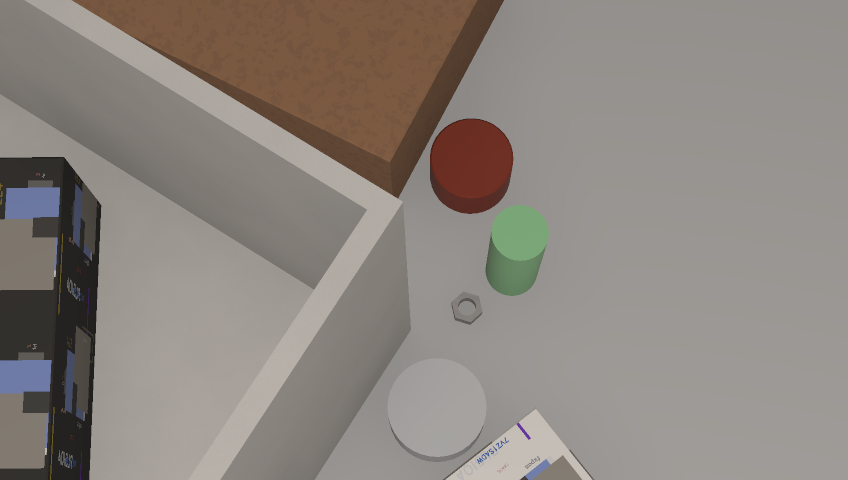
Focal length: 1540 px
Operator: What's the range from the camera to the surface at (840, 415)? Measure in centimetres.
Robot: I'd estimate 70.0 centimeters.
Operator: Determine the distance from the cylinder located at (470, 165) to the nut located at (461, 299). Measure in centimetres.
Robot: I'd say 6.2 centimeters.
Operator: Taking 100 centimeters as the threshold, is the nut located at (461, 299) beyond it from the camera?
Robot: No.
